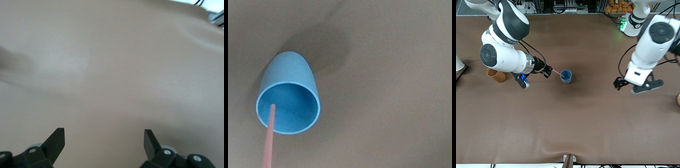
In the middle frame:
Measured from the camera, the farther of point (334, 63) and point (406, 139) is point (406, 139).
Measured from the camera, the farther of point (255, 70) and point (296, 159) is point (296, 159).
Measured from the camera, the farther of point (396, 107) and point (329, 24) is point (396, 107).
